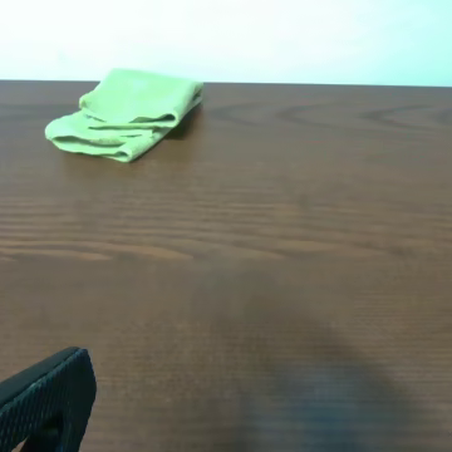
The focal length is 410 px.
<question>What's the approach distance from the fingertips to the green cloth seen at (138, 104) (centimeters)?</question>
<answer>40.4 centimeters</answer>
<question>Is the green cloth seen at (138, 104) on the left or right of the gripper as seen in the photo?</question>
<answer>Left</answer>
